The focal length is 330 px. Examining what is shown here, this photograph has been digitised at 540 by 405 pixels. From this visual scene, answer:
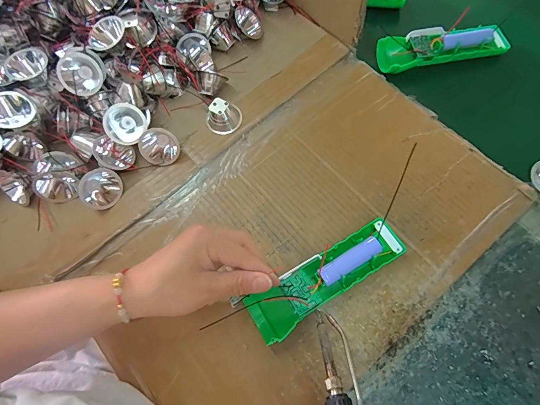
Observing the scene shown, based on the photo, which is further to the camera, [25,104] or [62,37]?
[62,37]

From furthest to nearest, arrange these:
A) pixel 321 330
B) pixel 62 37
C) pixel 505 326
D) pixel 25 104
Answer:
1. pixel 62 37
2. pixel 25 104
3. pixel 505 326
4. pixel 321 330

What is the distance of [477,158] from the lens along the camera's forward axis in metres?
0.340

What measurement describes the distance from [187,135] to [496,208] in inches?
13.47

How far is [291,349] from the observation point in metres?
0.307

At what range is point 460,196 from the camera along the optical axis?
336mm

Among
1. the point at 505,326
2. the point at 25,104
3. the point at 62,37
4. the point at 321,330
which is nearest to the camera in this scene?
the point at 321,330

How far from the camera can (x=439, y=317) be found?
308 mm

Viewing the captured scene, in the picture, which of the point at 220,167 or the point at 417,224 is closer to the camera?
the point at 417,224

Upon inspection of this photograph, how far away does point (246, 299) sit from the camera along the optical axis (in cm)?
30.2

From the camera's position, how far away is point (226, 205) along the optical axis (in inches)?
14.26

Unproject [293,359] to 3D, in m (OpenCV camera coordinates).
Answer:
(0.022, 0.146, 0.304)

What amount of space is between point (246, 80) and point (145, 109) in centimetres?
12.6

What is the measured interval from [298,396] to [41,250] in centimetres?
29.2

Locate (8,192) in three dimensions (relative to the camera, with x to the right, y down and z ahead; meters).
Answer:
(-0.279, -0.011, 0.348)

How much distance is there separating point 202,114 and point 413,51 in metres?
0.263

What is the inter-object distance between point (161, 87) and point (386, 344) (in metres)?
0.370

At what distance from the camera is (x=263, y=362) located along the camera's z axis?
0.303 metres

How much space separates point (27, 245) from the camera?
33.6 cm

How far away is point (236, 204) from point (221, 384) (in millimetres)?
176

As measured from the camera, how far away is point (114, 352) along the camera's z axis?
0.300 meters

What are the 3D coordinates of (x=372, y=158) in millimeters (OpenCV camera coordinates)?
(114, -49, 363)

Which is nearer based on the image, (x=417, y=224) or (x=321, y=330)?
(x=321, y=330)
